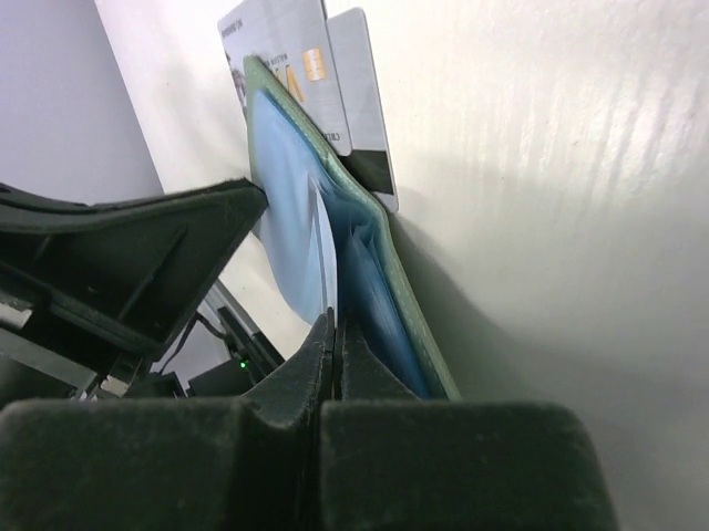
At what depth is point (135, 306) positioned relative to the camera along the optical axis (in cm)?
18.6

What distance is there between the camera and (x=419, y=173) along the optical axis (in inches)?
4.37

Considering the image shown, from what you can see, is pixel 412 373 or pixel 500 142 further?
pixel 412 373

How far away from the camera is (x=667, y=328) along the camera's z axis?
0.07m

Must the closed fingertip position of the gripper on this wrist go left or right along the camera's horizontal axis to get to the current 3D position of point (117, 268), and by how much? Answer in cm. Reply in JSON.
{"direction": "left", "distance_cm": 9.5}

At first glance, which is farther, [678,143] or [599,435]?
[599,435]

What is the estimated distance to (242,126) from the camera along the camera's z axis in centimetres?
20.7

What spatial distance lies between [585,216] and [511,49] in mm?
33

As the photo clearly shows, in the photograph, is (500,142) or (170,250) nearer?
(500,142)

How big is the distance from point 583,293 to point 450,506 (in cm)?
6.7

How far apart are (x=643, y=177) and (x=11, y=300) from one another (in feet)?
0.64

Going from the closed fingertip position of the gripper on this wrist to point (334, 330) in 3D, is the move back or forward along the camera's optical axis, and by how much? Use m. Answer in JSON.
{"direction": "back", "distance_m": 0.021}

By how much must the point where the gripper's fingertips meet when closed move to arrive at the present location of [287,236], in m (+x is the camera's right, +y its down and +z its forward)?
(-0.024, -0.033, 0.036)

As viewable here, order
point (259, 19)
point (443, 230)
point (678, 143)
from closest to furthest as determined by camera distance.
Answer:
point (678, 143)
point (443, 230)
point (259, 19)

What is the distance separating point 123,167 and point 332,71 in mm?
509

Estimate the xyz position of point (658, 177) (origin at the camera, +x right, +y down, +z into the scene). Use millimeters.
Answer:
(45, -14, 65)

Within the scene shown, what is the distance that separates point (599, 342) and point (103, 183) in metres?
0.59

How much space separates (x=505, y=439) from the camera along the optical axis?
0.105ft

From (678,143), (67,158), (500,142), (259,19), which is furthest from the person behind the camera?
(67,158)

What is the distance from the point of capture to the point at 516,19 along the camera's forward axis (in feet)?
0.24

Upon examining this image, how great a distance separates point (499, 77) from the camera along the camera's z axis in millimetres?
81

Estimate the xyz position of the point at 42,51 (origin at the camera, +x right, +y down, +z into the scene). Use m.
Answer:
(-0.332, -0.229, 0.454)

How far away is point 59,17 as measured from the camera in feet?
1.48

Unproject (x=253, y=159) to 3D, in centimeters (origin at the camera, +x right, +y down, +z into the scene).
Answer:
(-4.6, -4.8, 19.2)

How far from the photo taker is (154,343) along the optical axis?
0.19 meters

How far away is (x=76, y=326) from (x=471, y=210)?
6.54 inches

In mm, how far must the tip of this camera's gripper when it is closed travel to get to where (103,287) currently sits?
106
